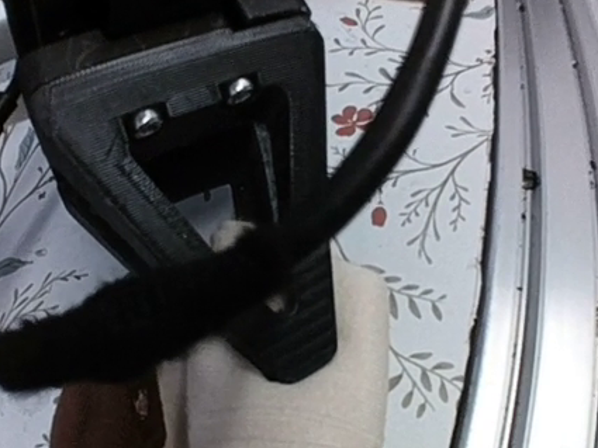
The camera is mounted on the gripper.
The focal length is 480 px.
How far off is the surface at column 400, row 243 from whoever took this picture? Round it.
16 cm.
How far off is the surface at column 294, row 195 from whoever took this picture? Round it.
10 cm.
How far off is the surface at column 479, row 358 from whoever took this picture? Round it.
13 cm.
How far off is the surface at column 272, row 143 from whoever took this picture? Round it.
11 cm.
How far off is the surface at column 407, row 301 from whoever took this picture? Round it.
15 cm.
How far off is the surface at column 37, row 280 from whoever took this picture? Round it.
16 cm.
